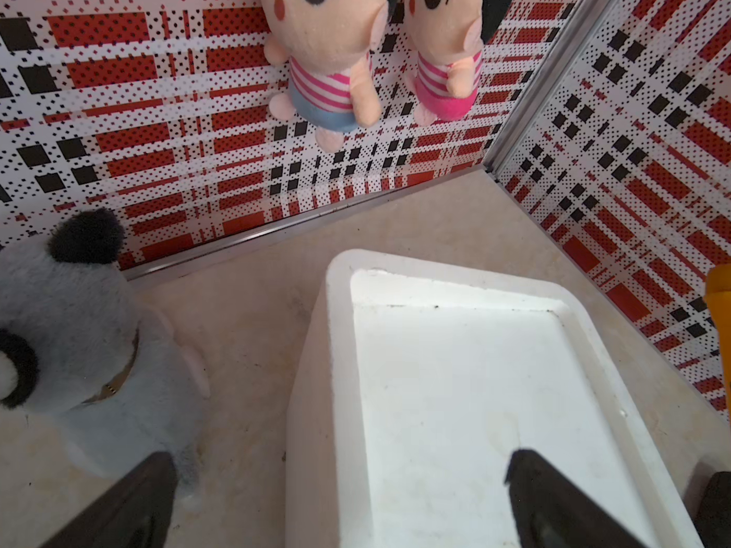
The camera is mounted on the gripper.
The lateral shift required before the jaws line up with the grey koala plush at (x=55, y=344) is 7 inches left.
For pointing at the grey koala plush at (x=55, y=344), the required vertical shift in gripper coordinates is down.
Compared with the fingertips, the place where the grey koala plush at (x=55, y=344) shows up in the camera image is higher.
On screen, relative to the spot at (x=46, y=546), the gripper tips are higher.
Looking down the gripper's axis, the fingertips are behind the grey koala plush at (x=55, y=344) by 4 inches.
